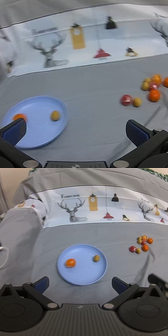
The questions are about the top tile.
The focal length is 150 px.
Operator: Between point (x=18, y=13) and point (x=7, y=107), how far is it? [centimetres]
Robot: About 49 centimeters
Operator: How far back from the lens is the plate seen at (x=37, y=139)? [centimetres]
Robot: About 37 centimeters
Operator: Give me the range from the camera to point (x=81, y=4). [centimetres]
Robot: About 66 centimeters
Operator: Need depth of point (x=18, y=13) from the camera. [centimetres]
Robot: About 69 centimeters
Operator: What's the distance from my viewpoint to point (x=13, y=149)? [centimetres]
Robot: About 7 centimeters
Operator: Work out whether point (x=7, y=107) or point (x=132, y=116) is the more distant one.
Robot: Point (x=7, y=107)
